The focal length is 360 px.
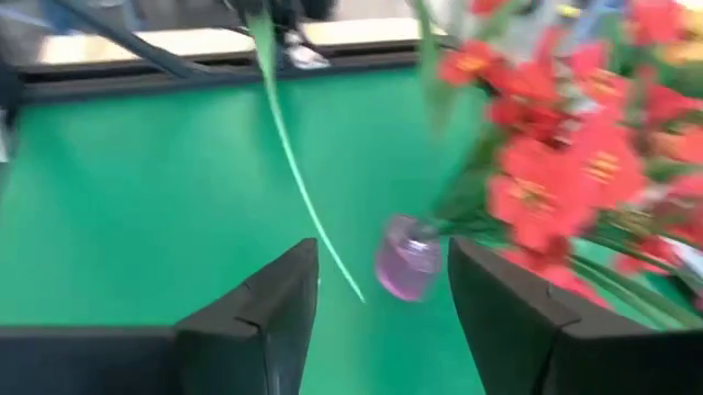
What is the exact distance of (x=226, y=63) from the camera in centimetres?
60.1

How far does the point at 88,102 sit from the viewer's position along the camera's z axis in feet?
1.669

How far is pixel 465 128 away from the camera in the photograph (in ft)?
1.859

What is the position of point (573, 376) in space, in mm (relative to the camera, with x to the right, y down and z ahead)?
(36, 30, 57)

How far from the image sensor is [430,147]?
0.529 metres

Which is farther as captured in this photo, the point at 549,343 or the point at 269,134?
the point at 269,134

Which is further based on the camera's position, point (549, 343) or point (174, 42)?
point (174, 42)

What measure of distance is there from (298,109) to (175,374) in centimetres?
53.8

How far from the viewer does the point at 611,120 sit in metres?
0.159

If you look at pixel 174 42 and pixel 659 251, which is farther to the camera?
pixel 174 42

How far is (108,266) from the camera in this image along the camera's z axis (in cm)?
36.0

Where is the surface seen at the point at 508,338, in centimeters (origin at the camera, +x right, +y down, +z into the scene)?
(3.4, 3.1, 7.7)

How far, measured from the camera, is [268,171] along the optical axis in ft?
1.524

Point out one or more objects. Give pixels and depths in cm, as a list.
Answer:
- pink ribbed vase (406,260): 33.1 cm
- thin green stem (294,165): 47.7 cm

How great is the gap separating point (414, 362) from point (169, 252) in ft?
0.897

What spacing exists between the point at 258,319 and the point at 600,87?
0.180 metres

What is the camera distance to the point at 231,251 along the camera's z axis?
0.386 m

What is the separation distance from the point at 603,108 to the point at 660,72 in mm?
31
